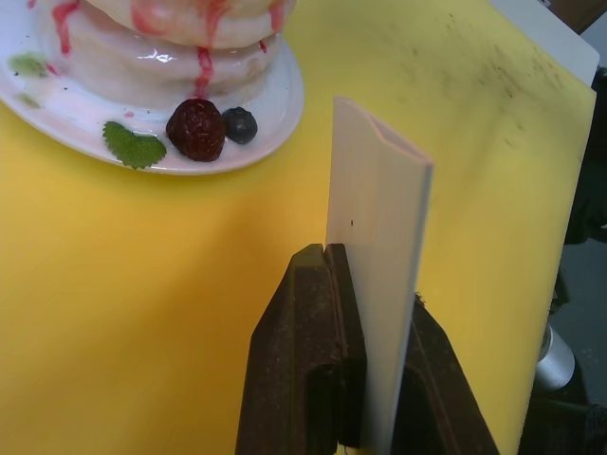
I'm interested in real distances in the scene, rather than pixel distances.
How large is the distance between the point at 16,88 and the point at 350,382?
0.13 m

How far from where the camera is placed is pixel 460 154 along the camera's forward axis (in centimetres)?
21.7

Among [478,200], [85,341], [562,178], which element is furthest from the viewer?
[562,178]

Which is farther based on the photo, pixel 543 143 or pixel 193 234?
pixel 543 143

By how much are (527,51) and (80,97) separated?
0.39 meters

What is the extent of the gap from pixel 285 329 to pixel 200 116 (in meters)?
0.08

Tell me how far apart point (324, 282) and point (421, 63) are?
23.1 cm

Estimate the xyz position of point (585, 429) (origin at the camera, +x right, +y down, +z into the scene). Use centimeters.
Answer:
(21.0, 15.1, 27.6)

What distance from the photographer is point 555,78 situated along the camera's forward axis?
1.140 ft

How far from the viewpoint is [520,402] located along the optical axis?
0.15 metres

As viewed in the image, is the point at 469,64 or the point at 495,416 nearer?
the point at 495,416

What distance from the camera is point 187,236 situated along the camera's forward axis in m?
0.12

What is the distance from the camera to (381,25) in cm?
25.8

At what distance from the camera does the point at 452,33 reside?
301 mm

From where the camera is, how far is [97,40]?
0.11m

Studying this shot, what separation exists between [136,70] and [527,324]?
0.621 ft

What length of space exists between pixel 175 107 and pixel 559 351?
0.40 meters

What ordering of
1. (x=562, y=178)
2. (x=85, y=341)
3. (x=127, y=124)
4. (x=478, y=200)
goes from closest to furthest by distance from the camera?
(x=85, y=341), (x=127, y=124), (x=478, y=200), (x=562, y=178)

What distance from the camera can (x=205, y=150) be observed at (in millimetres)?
123

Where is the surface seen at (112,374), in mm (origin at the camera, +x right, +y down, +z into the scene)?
(-50, 39, 97)

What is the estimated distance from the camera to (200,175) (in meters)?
0.14

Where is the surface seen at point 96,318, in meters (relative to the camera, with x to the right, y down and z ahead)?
(-0.057, 0.025, 0.101)

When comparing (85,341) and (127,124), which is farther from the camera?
(127,124)
